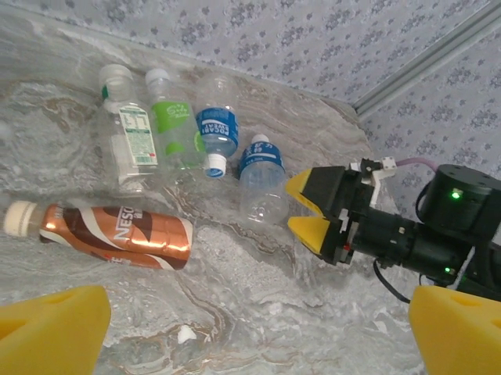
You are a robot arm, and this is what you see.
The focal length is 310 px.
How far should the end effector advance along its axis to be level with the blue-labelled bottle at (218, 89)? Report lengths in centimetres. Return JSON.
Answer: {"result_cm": 39.6}
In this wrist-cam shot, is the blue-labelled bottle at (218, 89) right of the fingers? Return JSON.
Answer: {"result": false}
